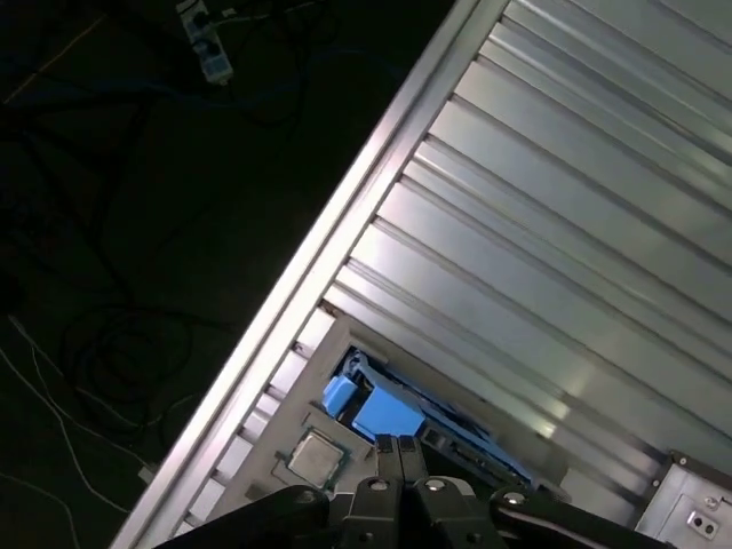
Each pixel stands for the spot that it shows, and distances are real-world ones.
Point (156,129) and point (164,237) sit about 28.9 cm from each other.
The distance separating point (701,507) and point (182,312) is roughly 113.2 cm.
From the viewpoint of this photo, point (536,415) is 36.1 cm away.
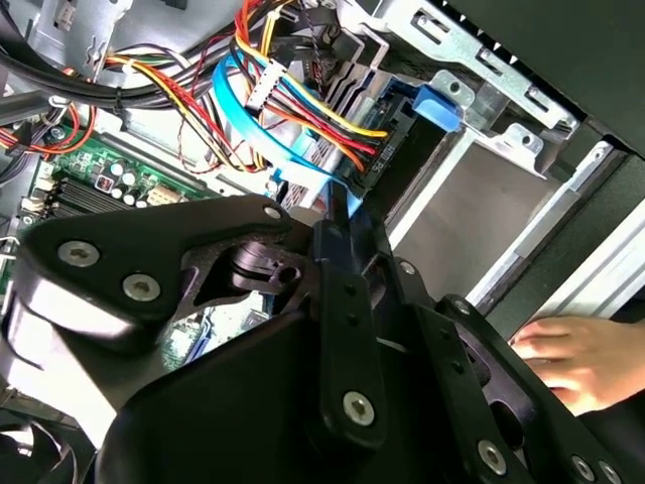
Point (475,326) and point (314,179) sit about 8.0 cm from each other.
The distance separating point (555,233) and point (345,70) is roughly 15.4 cm.
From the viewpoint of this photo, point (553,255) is 15.5 cm away.
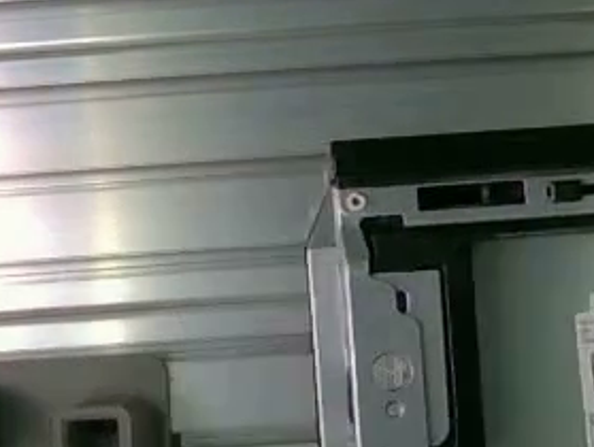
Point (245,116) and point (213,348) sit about 10.5 cm from each other.
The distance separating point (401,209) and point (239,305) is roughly 17.7 cm.
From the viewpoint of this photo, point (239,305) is 37.3 cm away.
